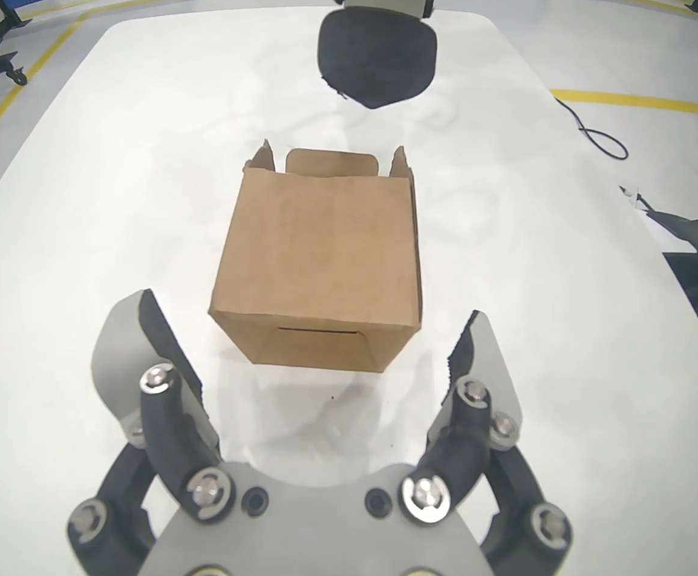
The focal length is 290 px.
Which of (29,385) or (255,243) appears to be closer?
(255,243)

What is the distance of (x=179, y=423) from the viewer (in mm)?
64

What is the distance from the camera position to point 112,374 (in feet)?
0.227

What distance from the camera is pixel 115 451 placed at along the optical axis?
0.460ft

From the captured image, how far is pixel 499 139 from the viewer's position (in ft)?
0.979

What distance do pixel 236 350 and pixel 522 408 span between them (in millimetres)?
176

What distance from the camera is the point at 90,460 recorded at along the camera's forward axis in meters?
0.136

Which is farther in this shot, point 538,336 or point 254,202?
point 538,336

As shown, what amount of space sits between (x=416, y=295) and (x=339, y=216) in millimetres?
49

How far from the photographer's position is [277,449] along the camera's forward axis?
0.150 m

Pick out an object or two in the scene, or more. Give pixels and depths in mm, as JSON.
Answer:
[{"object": "carton", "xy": [319, 253], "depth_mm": 117}]

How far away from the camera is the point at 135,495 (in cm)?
6.3

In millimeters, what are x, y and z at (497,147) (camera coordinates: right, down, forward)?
(143, -136, 292)

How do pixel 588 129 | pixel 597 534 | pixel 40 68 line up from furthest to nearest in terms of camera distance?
pixel 40 68
pixel 588 129
pixel 597 534

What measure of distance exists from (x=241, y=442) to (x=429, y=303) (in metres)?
0.146

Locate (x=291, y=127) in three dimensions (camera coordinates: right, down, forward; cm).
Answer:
(-5.7, -15.8, 28.4)

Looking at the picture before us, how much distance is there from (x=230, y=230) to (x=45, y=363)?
16.7cm

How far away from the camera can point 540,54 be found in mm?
1624
